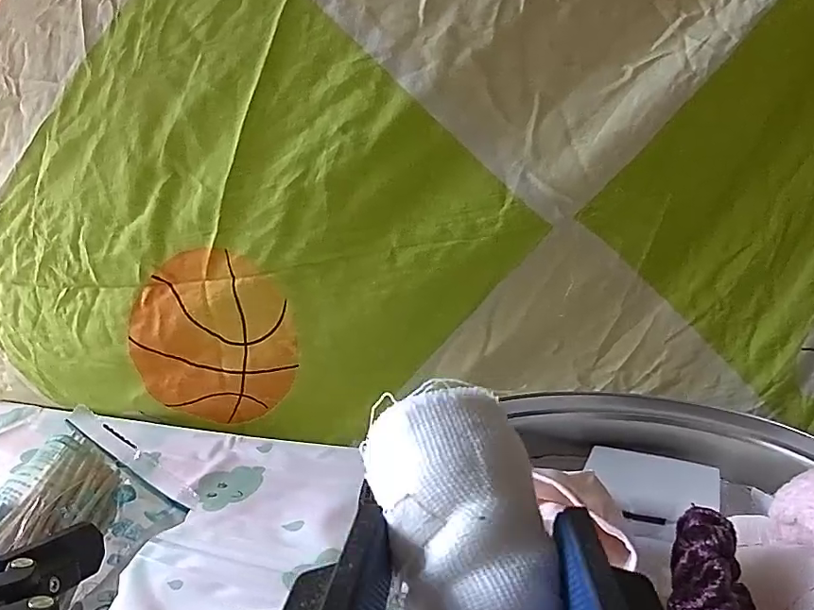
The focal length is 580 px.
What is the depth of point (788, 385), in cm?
38.1
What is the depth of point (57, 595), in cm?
13.1
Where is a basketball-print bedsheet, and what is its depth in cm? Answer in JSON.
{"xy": [270, 78], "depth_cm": 33.2}
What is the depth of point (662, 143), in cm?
33.1
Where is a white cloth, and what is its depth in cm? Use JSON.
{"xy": [443, 458], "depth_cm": 11.9}
